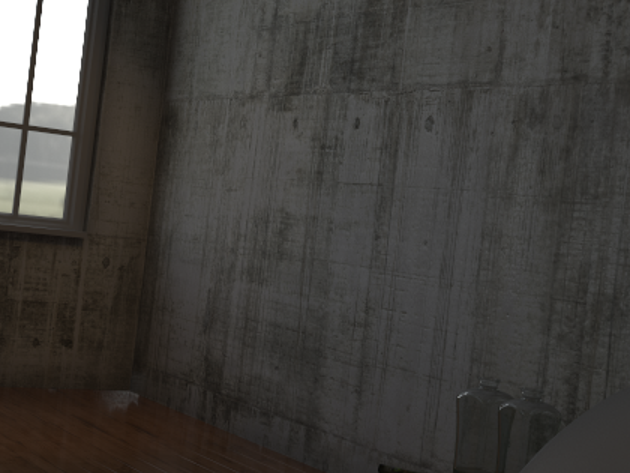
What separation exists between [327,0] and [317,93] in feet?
1.59

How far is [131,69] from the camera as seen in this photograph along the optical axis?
834cm

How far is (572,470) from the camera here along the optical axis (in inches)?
118

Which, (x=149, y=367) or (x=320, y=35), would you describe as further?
(x=149, y=367)

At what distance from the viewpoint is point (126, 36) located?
8.31 metres

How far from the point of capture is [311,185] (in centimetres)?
681

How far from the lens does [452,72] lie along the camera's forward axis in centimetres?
587

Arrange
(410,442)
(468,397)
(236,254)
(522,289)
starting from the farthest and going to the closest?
1. (236,254)
2. (410,442)
3. (522,289)
4. (468,397)

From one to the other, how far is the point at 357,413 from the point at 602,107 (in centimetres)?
201

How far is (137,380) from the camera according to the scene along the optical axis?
8.40 meters

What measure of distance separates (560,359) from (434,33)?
171 centimetres

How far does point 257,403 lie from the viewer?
7084mm

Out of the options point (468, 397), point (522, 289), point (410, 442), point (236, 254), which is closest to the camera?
point (468, 397)

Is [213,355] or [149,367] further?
[149,367]

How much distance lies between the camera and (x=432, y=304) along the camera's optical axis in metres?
5.84

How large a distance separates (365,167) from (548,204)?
1.35 m

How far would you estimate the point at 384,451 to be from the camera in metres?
6.06

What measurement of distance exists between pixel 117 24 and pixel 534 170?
377cm

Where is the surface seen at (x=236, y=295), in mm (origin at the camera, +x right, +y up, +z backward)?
(-436, -324, -7394)

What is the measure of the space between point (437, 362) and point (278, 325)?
4.58ft

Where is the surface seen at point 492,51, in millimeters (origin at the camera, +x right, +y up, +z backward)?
(758, 787, -5641)

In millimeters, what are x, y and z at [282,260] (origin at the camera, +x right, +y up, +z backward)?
(-169, -125, -6993)
